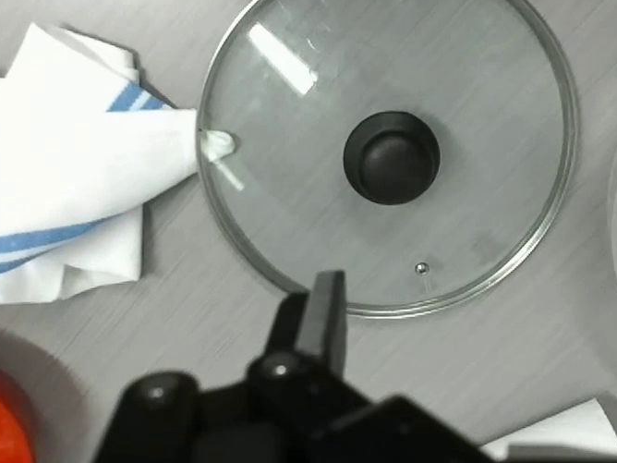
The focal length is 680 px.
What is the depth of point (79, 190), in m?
0.394
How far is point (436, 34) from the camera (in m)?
0.423
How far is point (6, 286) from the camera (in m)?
0.420
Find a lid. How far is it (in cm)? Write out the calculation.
Pixel: (475, 70)
Edge pixels: (210, 66), (564, 192)
Span in pixels = sqrt((564 - 210)^2 + (192 - 66)^2) = 376 px
True span: about 24.5 cm
Distance from the camera = focal length * true span / span in pixels = 680 * 24.5 / 376 = 44.3 cm
